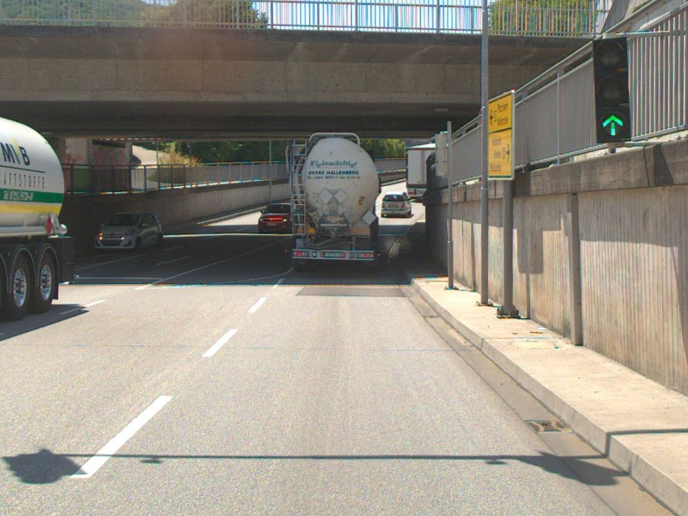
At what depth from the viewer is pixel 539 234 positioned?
14.5 metres

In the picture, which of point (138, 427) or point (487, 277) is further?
point (487, 277)

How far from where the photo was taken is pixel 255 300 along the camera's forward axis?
2045cm

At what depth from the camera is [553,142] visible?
44.5 feet

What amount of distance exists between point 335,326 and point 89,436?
28.0ft

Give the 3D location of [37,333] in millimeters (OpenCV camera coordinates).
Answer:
(-4587, 1079, 14760)

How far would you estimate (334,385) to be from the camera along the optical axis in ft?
32.9

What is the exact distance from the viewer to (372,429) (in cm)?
780

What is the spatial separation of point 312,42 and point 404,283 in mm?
7044

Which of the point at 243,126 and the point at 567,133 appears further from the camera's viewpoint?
the point at 243,126

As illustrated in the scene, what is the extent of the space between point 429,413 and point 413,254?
2700cm

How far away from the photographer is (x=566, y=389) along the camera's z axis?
893 cm

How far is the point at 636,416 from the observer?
7.50 meters

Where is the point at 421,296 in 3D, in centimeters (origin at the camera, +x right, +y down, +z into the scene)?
(173, 81, 2177)

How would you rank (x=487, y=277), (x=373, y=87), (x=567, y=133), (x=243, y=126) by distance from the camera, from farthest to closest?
(x=243, y=126) > (x=373, y=87) > (x=487, y=277) > (x=567, y=133)

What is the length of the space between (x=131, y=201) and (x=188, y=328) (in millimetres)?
33282

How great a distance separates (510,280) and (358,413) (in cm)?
749

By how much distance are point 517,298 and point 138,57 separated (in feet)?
52.2

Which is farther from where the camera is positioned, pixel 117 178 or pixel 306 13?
pixel 117 178

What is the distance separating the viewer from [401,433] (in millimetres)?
7691

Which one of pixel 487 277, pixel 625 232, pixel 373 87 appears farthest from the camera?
pixel 373 87

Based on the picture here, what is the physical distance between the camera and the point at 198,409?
8682mm

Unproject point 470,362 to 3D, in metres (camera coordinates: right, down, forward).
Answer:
(1.50, 1.19, 11.68)
